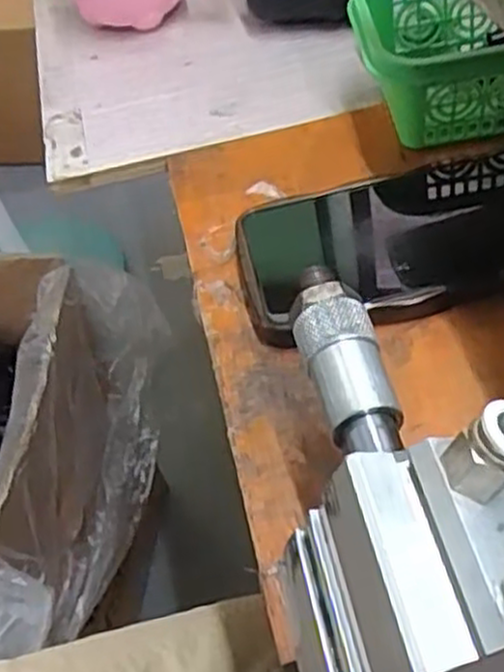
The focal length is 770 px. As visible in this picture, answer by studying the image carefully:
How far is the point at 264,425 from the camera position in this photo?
0.30m

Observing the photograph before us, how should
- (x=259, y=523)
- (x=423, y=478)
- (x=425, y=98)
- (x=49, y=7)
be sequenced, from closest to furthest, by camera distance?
(x=423, y=478) → (x=259, y=523) → (x=425, y=98) → (x=49, y=7)

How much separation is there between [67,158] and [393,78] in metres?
0.19

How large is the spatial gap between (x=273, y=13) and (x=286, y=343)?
261 millimetres

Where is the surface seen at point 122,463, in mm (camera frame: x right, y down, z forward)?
(-125, 124, 761)

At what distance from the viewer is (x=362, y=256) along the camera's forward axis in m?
0.42

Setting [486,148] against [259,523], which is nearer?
[259,523]

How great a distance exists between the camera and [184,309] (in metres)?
1.39

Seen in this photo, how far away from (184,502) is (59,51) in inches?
29.41

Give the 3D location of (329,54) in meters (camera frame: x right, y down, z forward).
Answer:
(0.046, -0.164, 0.447)

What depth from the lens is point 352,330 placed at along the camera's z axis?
0.23m

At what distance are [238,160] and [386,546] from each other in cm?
27.7

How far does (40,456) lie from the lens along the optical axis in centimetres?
64.3

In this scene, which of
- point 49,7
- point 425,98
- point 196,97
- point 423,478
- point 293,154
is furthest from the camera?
point 49,7

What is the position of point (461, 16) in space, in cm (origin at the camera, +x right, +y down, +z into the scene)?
(11.2, -17.0, 40.3)

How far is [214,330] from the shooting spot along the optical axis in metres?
0.33

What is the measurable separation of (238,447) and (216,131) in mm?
206

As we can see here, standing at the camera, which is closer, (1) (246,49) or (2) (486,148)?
(2) (486,148)

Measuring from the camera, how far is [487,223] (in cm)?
41.0

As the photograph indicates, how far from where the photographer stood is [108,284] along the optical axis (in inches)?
30.26

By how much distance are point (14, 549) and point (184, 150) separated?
1.188 ft

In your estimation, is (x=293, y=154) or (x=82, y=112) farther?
(x=82, y=112)

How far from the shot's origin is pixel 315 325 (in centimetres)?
23.2
